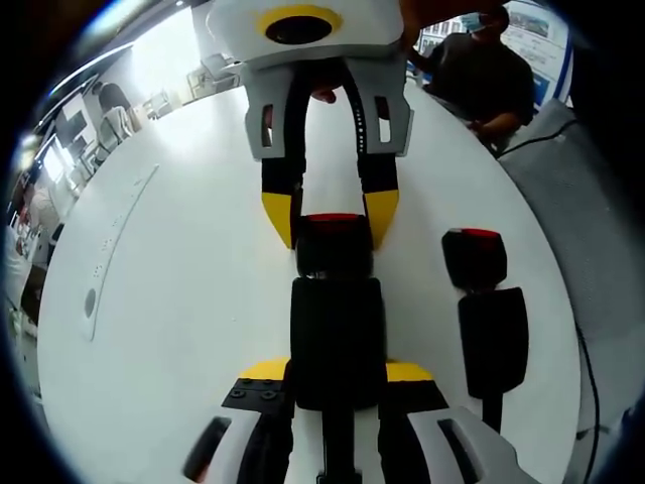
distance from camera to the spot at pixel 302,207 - 0.184 m
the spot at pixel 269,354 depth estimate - 0.125 m
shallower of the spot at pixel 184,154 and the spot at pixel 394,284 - The spot at pixel 394,284
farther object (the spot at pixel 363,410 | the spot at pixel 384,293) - The spot at pixel 384,293
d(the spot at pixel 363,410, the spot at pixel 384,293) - 0.081 m
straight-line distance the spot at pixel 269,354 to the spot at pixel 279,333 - 0.016 m
